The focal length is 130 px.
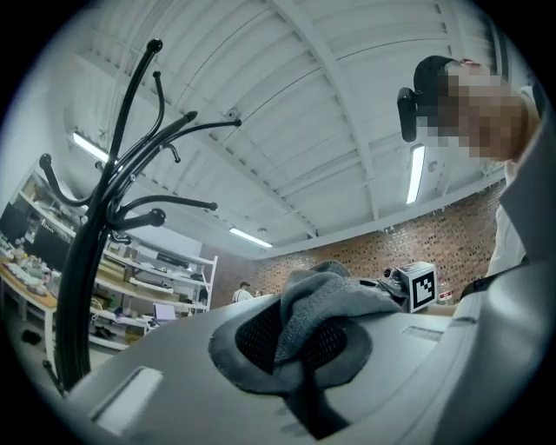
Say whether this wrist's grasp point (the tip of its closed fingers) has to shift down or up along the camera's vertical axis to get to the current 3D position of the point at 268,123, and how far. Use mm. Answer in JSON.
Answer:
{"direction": "up", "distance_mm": 1171}

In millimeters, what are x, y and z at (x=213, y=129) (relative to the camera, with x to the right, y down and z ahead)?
(-802, -1124, 1252)

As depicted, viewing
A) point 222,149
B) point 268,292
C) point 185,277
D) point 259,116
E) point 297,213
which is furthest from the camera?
point 268,292

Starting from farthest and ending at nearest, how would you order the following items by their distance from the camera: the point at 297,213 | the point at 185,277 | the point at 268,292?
1. the point at 268,292
2. the point at 297,213
3. the point at 185,277

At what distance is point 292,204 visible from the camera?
8.072 feet

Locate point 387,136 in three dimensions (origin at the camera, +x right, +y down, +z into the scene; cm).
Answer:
(135.5, -111.9, 120.4)

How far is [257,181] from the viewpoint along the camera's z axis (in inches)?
73.67

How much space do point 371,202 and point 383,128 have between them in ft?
4.324

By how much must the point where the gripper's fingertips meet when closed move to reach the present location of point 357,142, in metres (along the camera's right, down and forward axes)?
(0.885, -1.013, 1.155)

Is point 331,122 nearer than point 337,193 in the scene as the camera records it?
Yes

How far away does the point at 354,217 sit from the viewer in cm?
279.4

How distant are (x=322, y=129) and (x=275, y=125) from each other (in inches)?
21.03

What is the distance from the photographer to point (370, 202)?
230.3 cm

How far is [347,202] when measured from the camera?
2.343 metres

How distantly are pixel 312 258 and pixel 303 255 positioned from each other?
0.859 ft

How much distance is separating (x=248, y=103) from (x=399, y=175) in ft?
7.958

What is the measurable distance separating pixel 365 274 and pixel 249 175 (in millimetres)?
2708

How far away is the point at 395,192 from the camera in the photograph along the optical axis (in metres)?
2.013

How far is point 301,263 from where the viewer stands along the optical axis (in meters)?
3.200

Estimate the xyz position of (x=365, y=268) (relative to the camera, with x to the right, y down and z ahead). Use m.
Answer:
(1.658, 0.873, 2.264)

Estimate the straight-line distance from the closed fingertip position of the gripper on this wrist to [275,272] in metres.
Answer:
3.652

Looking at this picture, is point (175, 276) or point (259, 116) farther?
point (175, 276)

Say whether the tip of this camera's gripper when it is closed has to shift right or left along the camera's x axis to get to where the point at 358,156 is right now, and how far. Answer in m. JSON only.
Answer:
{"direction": "right", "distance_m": 1.038}

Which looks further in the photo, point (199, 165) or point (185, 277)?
point (185, 277)

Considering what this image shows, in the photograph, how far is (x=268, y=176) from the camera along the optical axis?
74.69 inches

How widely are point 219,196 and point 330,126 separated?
6.792ft

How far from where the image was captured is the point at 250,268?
417.3 centimetres
